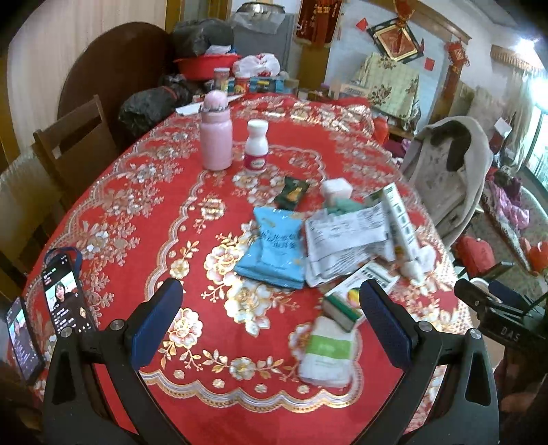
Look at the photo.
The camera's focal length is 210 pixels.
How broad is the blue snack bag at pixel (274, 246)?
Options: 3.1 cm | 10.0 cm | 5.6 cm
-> 5.6 cm
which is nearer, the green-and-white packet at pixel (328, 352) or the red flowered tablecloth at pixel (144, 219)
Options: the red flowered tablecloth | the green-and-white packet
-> the green-and-white packet
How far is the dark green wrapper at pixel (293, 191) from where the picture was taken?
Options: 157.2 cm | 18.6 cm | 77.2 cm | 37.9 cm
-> 37.9 cm
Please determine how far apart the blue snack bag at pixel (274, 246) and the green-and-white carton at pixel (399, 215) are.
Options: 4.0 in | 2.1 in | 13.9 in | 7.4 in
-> 7.4 in
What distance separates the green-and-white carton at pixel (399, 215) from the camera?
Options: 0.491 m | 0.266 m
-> 0.266 m
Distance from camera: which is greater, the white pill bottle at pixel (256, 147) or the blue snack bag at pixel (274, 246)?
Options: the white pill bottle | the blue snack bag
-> the white pill bottle
